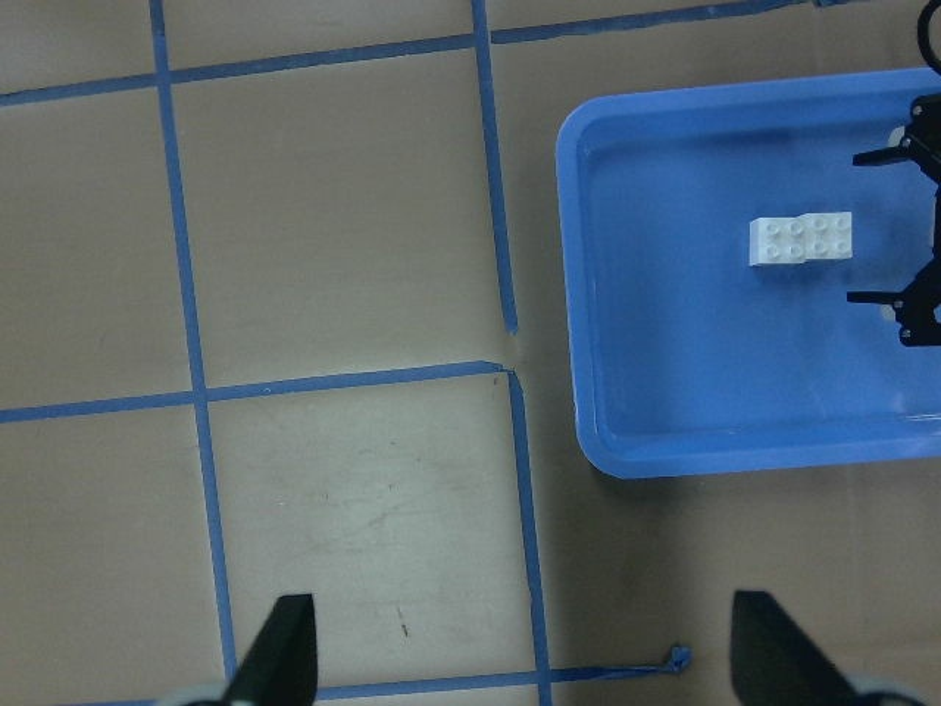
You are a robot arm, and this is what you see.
Q1. how far in front of the tool tip is the blocks, along the approach
Use a full sentence.
A1. Counting only the direction the gripper points, the blocks are ahead of the jaw tips by 330 mm.

Q2. Forward gap along the gripper's pointing direction between gripper tips and the tray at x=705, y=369? Use a full sentence.
A2. To be level with the tray, the gripper must still advance 346 mm.

Q3. Need to align with the tray: what's my horizontal and vertical correction? Use a full sentence.
A3. The horizontal and vertical correction to target the tray is 154 mm right and 8 mm up.

Q4. Is the blocks right of the gripper or left of it? Use a full sentence.
A4. Relative to my fingers, the blocks are on my right.

Q5. Report the blocks's offset above or below the gripper's aim line in the gripper frame. Use a full sentence.
A5. In the gripper's frame, the blocks sits relative to its pointing line, up or down, at 100 mm up.

